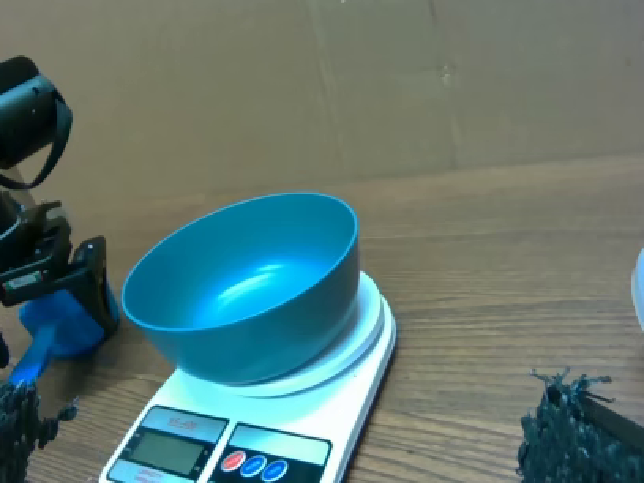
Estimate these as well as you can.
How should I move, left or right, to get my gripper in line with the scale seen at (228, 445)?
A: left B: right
A
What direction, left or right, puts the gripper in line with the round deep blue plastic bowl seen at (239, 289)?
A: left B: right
A
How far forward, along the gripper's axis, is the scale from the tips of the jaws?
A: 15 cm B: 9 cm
A
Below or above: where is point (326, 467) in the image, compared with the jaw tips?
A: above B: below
B
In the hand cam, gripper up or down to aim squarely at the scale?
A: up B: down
B
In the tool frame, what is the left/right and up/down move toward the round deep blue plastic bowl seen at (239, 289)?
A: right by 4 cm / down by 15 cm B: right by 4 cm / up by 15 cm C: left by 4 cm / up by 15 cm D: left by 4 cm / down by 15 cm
D
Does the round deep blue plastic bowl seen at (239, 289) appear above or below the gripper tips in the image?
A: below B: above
B
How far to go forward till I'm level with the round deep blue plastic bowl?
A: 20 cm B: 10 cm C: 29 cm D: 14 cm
C
